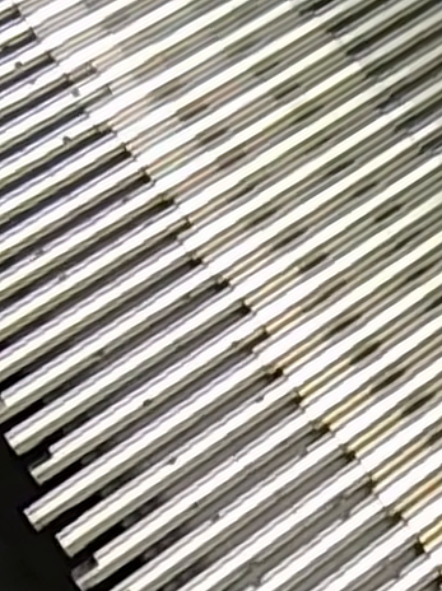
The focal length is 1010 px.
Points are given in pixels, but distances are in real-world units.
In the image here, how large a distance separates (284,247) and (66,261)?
0.06m

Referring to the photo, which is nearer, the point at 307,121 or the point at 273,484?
the point at 273,484

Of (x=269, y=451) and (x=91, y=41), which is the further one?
(x=91, y=41)

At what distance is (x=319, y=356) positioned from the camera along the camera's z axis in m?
0.28

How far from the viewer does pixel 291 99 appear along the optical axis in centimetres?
30.4

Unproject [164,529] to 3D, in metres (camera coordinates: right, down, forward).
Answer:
(-0.014, 0.061, 0.267)

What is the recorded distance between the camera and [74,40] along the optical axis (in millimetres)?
314

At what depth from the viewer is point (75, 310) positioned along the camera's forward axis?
28.7 cm

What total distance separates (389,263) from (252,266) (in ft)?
0.13

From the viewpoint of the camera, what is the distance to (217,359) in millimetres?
281

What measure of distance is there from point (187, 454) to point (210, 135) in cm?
9.5

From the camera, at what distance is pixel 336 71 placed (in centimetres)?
30.7

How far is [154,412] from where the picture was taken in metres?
0.28

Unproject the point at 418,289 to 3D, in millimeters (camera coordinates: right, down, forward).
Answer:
(57, -2, 284)

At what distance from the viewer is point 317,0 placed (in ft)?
1.04

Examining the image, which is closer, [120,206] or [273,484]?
[273,484]

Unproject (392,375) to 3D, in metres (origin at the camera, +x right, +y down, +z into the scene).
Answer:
(0.048, 0.022, 0.277)

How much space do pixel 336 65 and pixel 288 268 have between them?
68 millimetres

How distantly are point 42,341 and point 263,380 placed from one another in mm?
62

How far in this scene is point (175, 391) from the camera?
10.95 inches
